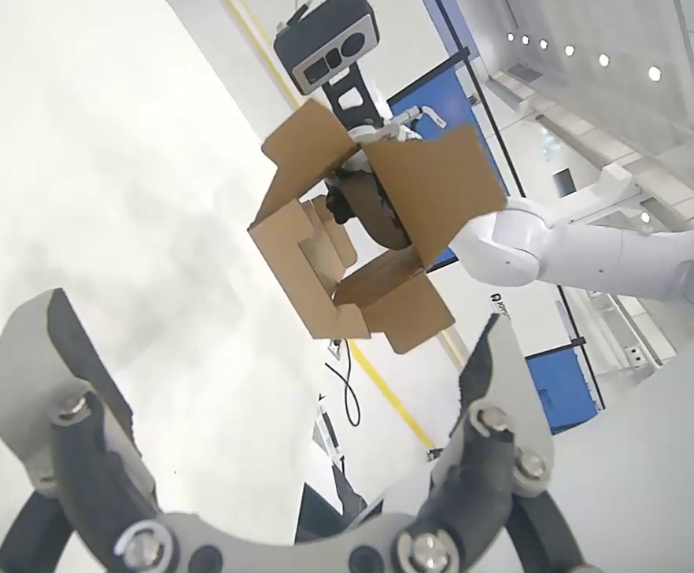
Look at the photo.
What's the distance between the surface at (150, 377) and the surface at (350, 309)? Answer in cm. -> 20.9 centimetres.
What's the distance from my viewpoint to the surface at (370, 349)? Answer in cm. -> 239.0 centimetres.
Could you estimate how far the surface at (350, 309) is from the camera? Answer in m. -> 0.219 metres.
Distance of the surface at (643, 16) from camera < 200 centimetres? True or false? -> False.
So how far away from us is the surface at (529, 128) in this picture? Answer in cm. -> 614.7 centimetres.
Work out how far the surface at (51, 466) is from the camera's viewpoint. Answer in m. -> 0.065 metres.
